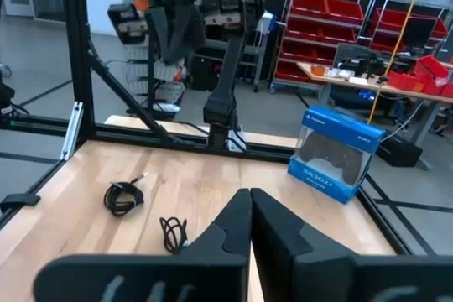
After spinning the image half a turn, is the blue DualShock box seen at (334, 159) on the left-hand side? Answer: yes
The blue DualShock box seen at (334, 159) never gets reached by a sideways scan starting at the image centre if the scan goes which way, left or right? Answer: left
